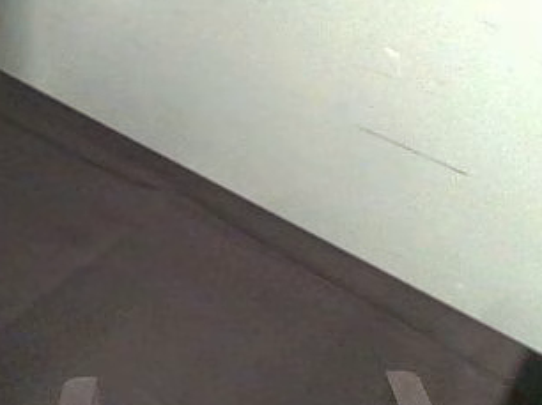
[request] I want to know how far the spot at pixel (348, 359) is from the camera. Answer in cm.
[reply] 41.2 cm
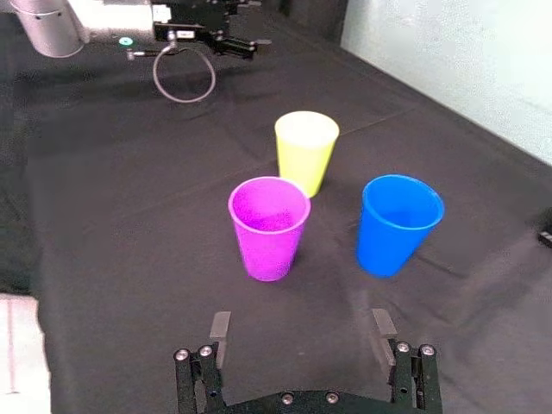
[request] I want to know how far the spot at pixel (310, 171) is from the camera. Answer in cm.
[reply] 35.5 cm
